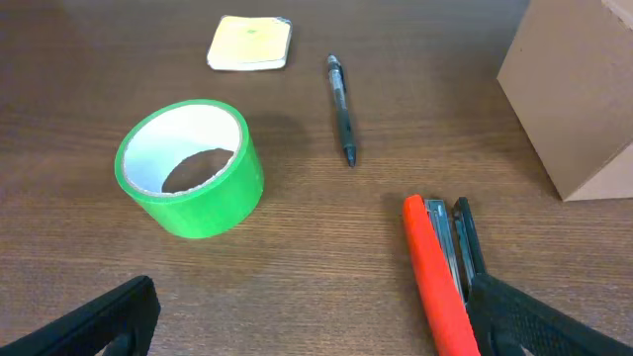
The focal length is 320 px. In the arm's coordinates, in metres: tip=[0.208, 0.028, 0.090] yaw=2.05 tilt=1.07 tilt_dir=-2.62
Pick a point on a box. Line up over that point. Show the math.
Box: pixel (566, 74)
Where the gripper would land: (330, 345)
Error right in the image ≈ 0.161 m
Error up in the image ≈ 0.151 m
Image right, in the arm's axes = (cos(yaw), sin(yaw)) = (cos(2.05), sin(2.05)) = (-0.461, 0.887)
Image up, in the arm's axes = (-sin(yaw), cos(yaw)) = (-0.887, -0.461)
Move = error right * image right + error up * image up = 0.161 * (-0.461, 0.887) + 0.151 * (-0.887, -0.461) = (-0.208, 0.073) m
Goal = tip + move = (0.208, 0.028) + (-0.208, 0.073) = (0.000, 0.101) m
Length of the move = sqrt((-0.208)^2 + 0.073^2) = 0.220 m
Already lined up (within 0.02 m)? 0.220 >= 0.02, so no
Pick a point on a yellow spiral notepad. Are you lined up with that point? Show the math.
Yellow spiral notepad: pixel (251, 39)
Where the gripper would land: (330, 345)
Error right in the image ≈ -0.080 m
Error up in the image ≈ 0.299 m
Image right, in the arm's axes = (cos(yaw), sin(yaw)) = (cos(2.05), sin(2.05)) = (-0.461, 0.887)
Image up, in the arm's axes = (-sin(yaw), cos(yaw)) = (-0.887, -0.461)
Move = error right * image right + error up * image up = -0.080 * (-0.461, 0.887) + 0.299 * (-0.887, -0.461) = (-0.228, -0.209) m
Goal = tip + move = (0.208, 0.028) + (-0.228, -0.209) = (-0.020, -0.181) m
Length of the move = sqrt((-0.228)^2 + (-0.209)^2) = 0.309 m
Lined up (within 0.02 m)? 0.309 >= 0.02, so no
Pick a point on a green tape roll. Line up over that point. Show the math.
Green tape roll: pixel (199, 125)
Where the gripper would land: (330, 345)
Error right in the image ≈ -0.097 m
Error up in the image ≈ 0.148 m
Image right, in the arm's axes = (cos(yaw), sin(yaw)) = (cos(2.05), sin(2.05)) = (-0.461, 0.887)
Image up, in the arm's axes = (-sin(yaw), cos(yaw)) = (-0.887, -0.461)
Move = error right * image right + error up * image up = -0.097 * (-0.461, 0.887) + 0.148 * (-0.887, -0.461) = (-0.087, -0.154) m
Goal = tip + move = (0.208, 0.028) + (-0.087, -0.154) = (0.121, -0.126) m
Length of the move = sqrt((-0.087)^2 + (-0.154)^2) = 0.177 m
Already lined up (within 0.02 m)? 0.177 >= 0.02, so no
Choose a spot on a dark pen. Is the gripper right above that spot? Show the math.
Dark pen: pixel (334, 69)
Where the gripper would land: (330, 345)
Error right in the image ≈ 0.009 m
Error up in the image ≈ 0.240 m
Image right, in the arm's axes = (cos(yaw), sin(yaw)) = (cos(2.05), sin(2.05)) = (-0.461, 0.887)
Image up, in the arm's axes = (-sin(yaw), cos(yaw)) = (-0.887, -0.461)
Move = error right * image right + error up * image up = 0.009 * (-0.461, 0.887) + 0.240 * (-0.887, -0.461) = (-0.217, -0.103) m
Goal = tip + move = (0.208, 0.028) + (-0.217, -0.103) = (-0.009, -0.075) m
Length of the move = sqrt((-0.217)^2 + (-0.103)^2) = 0.240 m
Lined up (within 0.02 m)? 0.240 >= 0.02, so no
